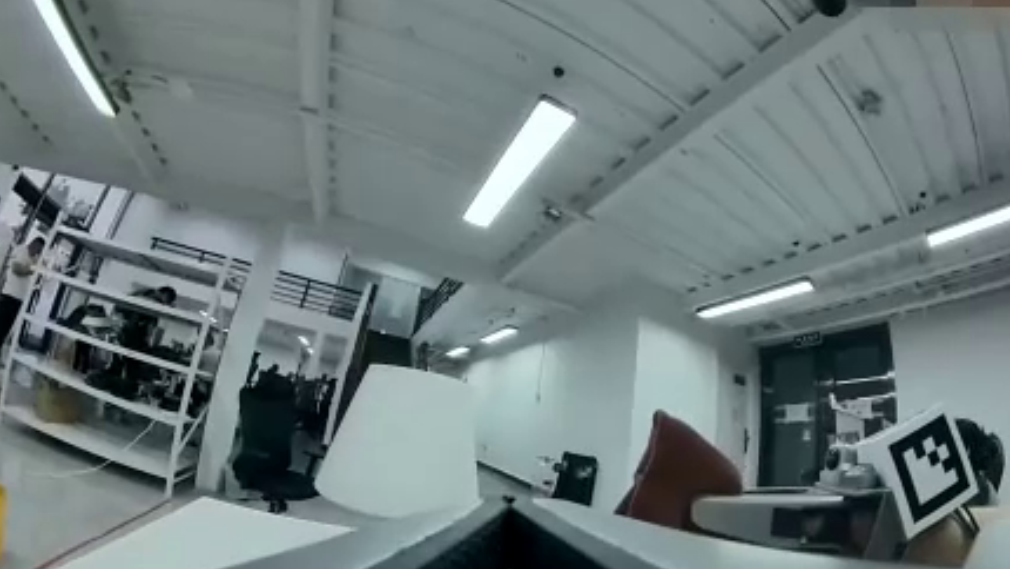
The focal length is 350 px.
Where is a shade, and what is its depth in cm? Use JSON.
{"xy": [409, 445], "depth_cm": 40.6}
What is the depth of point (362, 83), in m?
1.869
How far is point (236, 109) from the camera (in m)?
2.045
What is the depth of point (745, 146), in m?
1.845
